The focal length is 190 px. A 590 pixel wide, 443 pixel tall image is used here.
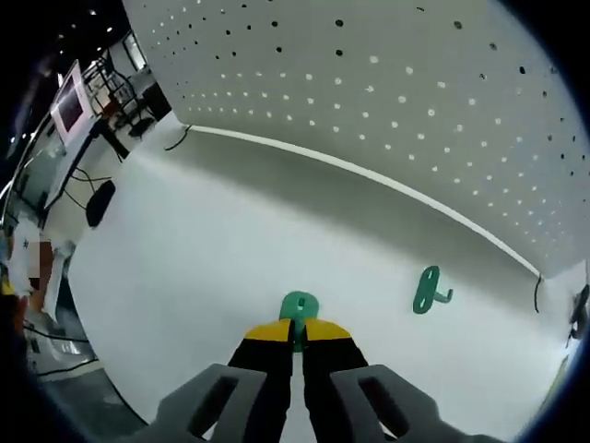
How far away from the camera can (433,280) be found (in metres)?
0.131

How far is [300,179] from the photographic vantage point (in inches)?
8.11

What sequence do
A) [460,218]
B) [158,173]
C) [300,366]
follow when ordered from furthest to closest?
1. [158,173]
2. [460,218]
3. [300,366]

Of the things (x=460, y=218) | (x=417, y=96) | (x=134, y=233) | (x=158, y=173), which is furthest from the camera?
(x=158, y=173)

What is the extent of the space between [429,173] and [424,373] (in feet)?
0.624

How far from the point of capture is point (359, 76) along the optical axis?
107 mm

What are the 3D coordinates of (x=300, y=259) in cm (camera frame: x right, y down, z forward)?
(0.3, 2.8, 17.1)

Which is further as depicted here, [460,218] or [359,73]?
[460,218]

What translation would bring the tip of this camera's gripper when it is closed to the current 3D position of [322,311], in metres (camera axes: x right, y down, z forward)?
(0.009, 0.014, 0.023)

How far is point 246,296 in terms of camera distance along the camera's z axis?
0.161 m

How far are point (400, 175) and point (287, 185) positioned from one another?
121 millimetres

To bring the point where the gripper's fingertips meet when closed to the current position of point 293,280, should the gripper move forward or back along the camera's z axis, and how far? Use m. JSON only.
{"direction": "forward", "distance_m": 0.036}

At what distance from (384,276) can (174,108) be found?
1.287 ft

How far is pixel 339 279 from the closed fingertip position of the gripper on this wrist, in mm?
43

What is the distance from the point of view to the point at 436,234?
6.53 inches

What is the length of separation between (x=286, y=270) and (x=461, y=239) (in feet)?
0.633

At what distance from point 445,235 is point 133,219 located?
40.7cm

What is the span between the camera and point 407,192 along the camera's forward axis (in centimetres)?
18.7

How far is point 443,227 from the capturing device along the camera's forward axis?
0.168m

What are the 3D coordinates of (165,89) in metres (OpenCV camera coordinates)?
(-0.214, -0.224, 0.199)

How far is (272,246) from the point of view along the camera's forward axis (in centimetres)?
17.8

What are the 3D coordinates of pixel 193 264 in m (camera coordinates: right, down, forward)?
(-0.108, 0.037, 0.178)

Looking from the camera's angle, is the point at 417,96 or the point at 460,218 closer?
the point at 417,96

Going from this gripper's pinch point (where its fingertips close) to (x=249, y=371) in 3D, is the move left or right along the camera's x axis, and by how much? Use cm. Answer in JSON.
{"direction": "left", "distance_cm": 2.9}

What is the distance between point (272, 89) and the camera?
15.3cm

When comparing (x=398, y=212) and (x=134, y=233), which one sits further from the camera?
(x=134, y=233)

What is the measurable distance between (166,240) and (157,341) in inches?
4.69
